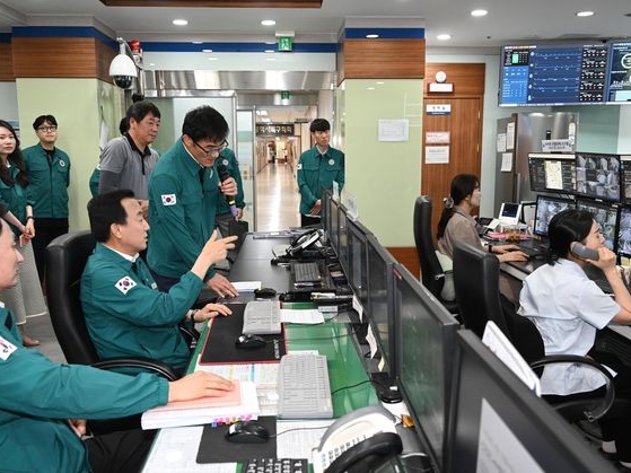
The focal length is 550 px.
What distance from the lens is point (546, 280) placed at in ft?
7.78

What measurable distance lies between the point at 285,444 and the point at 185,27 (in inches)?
217

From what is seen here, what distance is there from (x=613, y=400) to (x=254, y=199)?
5347 millimetres

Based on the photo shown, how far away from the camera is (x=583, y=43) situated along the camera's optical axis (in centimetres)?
666

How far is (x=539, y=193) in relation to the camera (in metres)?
4.76

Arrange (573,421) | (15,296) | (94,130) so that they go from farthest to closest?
(94,130)
(15,296)
(573,421)

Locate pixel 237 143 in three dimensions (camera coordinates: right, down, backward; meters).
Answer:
(-0.98, -1.16, -6.91)

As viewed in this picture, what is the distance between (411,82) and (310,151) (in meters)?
1.29

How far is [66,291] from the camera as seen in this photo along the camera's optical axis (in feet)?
6.45

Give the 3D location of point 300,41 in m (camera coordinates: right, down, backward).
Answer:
(-0.17, -2.26, -6.37)

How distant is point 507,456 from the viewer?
76 centimetres

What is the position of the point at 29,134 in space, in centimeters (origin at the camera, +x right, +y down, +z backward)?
(-289, -103, -557)

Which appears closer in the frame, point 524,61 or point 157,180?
point 157,180

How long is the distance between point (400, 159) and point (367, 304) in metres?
3.95

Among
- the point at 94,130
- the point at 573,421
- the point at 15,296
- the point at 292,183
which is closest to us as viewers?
the point at 573,421

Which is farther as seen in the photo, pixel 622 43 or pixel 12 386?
pixel 622 43

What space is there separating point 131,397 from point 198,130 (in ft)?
5.26

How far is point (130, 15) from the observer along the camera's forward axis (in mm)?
5330

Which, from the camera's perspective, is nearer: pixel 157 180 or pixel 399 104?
pixel 157 180

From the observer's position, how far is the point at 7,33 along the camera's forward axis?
19.7 feet

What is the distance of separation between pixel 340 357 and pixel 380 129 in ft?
13.5

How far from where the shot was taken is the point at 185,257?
2.76 m

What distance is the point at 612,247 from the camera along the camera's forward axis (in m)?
3.25
